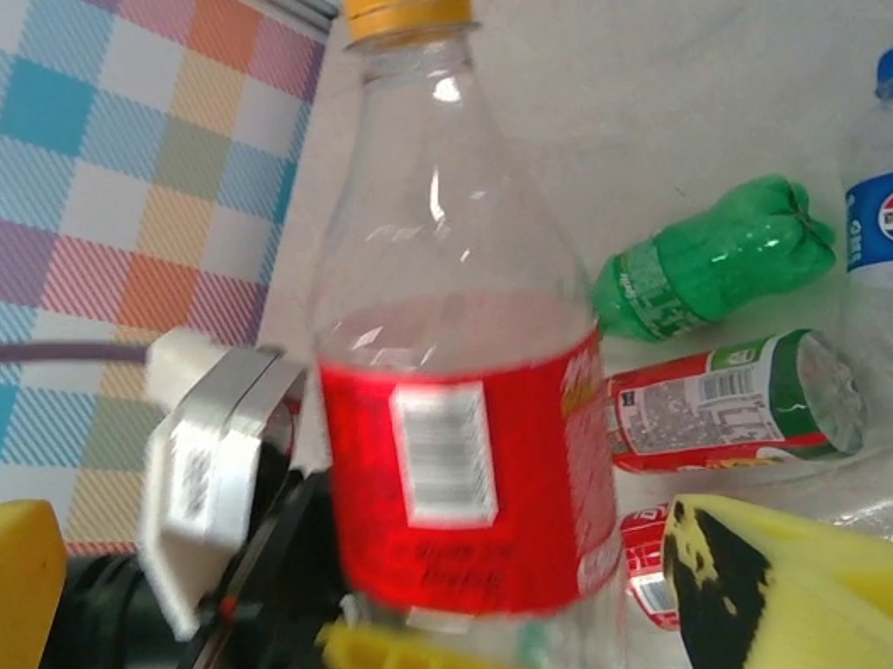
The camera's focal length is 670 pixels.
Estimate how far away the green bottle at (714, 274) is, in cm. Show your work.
Physical size ≈ 5.5 cm
Endpoints: (691, 218), (729, 310)
Size in the image = √((729 - 691)² + (310 - 218)²) = 100 px
Depth = focal length × physical size / size in the image = 670 × 5.5 / 100 = 36.9 cm
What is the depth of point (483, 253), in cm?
14.7
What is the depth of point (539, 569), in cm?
15.1
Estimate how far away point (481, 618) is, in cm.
15.4
